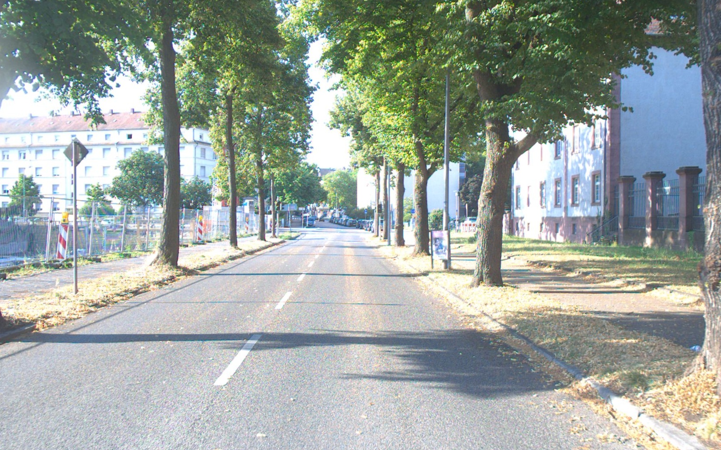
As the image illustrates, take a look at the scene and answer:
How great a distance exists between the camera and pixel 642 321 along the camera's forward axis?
1055 centimetres

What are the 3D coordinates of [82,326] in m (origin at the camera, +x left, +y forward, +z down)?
(4.39, 11.14, 1.53)

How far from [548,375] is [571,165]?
4225cm

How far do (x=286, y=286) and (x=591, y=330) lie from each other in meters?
9.43

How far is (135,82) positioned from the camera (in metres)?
25.3

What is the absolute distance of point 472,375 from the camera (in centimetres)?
721

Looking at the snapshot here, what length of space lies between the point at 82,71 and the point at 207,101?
2149 cm

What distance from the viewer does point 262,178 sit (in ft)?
148

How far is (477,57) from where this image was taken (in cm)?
1478

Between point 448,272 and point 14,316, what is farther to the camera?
point 448,272

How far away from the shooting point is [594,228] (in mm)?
43180

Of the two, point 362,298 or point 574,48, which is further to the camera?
point 362,298

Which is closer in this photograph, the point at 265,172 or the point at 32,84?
the point at 32,84

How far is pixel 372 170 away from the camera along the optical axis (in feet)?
205

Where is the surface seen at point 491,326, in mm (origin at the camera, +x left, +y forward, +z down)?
(-1986, 10686, 1479)

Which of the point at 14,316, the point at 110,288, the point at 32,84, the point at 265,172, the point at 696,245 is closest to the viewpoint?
the point at 32,84

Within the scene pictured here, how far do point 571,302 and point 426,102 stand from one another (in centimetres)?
1702

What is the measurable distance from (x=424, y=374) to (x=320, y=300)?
710 cm

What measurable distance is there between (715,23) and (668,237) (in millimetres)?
30167

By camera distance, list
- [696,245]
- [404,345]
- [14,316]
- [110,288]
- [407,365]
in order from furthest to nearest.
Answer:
1. [696,245]
2. [110,288]
3. [14,316]
4. [404,345]
5. [407,365]

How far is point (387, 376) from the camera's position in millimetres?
7136

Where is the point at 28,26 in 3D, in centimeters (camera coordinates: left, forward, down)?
(480, 1013, -273)

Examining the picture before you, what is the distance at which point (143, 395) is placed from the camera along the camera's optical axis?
21.2 ft
